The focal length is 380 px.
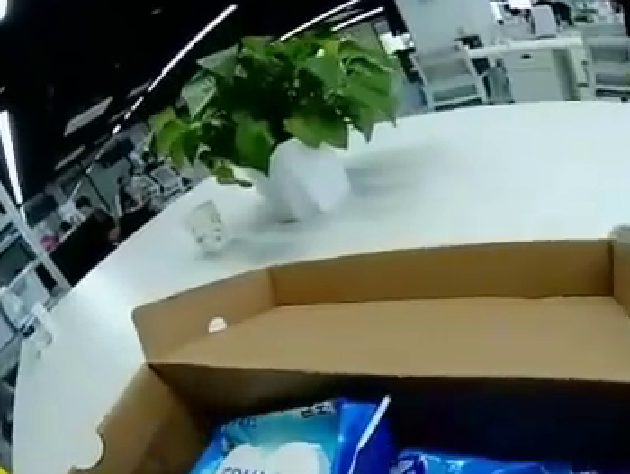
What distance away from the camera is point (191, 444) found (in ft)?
0.775

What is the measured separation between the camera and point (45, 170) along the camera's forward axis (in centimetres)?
488.6

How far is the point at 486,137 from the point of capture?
0.624 meters

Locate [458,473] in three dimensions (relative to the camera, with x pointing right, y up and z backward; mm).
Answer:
(56, -88, -118)

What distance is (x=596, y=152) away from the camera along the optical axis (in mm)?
428

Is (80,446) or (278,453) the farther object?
(80,446)

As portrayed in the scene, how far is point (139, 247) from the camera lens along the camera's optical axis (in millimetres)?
1107

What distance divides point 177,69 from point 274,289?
638.8 cm

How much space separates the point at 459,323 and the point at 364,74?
0.415 meters

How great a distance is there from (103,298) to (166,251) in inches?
7.87

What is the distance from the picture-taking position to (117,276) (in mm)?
940

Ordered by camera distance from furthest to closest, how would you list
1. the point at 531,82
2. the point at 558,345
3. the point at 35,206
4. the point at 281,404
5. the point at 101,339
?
the point at 35,206
the point at 531,82
the point at 101,339
the point at 281,404
the point at 558,345

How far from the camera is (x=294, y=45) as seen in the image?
498mm

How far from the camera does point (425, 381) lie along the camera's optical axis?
0.129 meters

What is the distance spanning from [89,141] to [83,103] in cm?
76.2

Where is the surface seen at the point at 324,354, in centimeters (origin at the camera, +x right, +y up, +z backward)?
(0.5, -5.7, -18.1)

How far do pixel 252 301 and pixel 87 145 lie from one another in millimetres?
6258

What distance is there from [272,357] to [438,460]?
0.329 ft

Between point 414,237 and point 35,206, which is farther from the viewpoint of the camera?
point 35,206

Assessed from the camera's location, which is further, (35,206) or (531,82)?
(35,206)

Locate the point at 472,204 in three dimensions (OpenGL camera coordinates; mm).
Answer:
(184, 45, -425)

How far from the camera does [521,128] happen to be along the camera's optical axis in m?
0.616

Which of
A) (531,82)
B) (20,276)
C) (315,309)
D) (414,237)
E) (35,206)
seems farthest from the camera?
(35,206)
